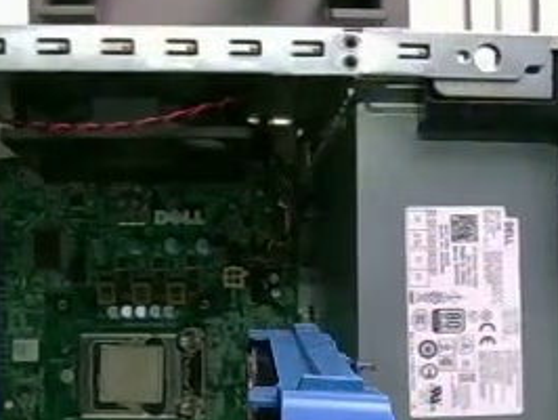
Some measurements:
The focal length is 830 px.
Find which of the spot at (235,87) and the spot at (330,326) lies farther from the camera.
The spot at (330,326)

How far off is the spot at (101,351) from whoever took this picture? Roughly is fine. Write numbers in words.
Seventeen inches

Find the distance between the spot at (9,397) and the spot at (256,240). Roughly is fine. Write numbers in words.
Six inches

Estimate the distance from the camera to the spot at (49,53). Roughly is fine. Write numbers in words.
Twelve inches

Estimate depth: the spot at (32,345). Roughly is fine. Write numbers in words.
Seventeen inches

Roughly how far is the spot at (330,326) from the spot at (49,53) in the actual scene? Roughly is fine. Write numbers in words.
Seven inches

